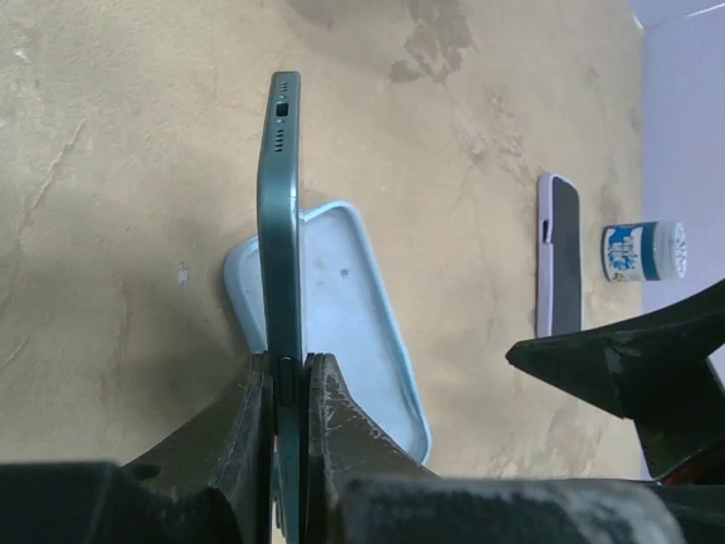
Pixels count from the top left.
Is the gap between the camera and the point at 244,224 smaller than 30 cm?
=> Yep.
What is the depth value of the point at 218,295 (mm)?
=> Somewhere near 216 mm.
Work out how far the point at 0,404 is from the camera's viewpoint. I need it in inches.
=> Somewhere near 6.0 in.
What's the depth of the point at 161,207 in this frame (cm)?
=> Estimated at 19.7 cm.
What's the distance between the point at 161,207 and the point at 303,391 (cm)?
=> That's roughly 11.6 cm.
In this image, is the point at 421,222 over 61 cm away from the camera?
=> Nope.
